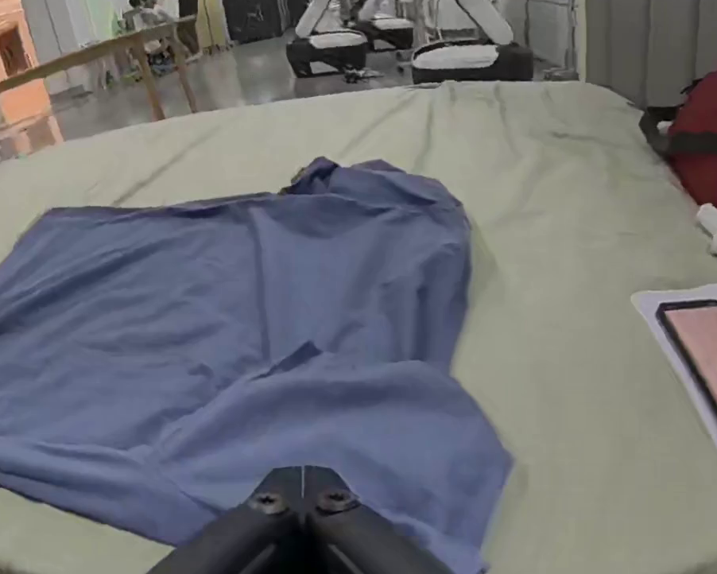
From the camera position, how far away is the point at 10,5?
15.329 feet

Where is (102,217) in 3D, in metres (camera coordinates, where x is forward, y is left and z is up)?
(0.583, 0.374, 0.103)

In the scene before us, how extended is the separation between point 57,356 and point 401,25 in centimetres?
492.3

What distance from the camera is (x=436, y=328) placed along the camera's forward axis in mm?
351

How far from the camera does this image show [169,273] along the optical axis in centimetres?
44.6

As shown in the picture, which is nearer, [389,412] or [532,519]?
[532,519]

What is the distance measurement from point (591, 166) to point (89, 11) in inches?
307.10

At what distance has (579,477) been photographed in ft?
0.794

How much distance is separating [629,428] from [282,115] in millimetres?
917

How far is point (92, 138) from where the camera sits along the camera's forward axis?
1119 mm

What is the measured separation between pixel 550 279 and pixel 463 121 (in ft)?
1.617

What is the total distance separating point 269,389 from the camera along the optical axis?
0.280 meters

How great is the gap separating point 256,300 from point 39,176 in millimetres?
884

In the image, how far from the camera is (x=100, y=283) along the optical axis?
443 millimetres

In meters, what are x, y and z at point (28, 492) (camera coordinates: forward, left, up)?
(0.235, 0.226, -0.147)

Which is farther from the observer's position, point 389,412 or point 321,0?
point 321,0

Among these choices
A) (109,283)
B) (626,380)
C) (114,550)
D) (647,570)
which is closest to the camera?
(647,570)

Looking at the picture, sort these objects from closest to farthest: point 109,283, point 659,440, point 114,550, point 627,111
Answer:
point 114,550, point 659,440, point 109,283, point 627,111

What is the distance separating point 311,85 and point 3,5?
5.945 metres

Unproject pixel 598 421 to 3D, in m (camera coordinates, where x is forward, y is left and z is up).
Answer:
(0.272, -0.164, -0.090)

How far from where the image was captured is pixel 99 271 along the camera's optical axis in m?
0.455

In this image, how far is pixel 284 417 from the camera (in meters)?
0.273

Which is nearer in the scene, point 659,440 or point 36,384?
point 659,440
